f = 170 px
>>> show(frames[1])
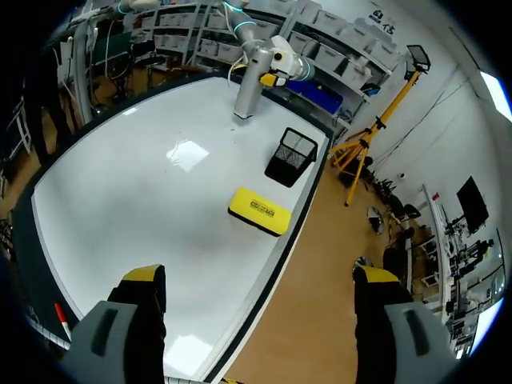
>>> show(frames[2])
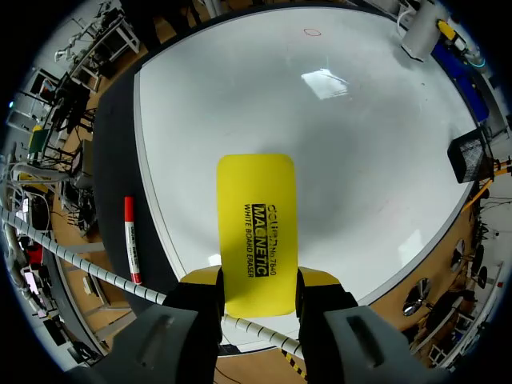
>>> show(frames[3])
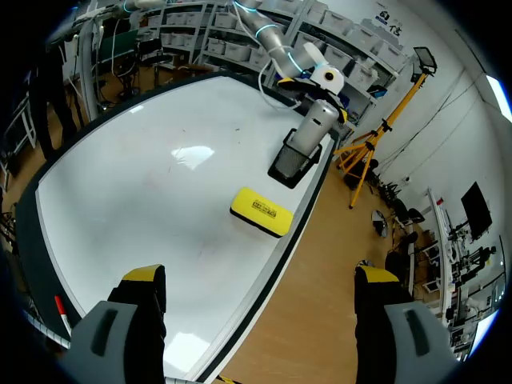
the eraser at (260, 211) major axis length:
0.111 metres.
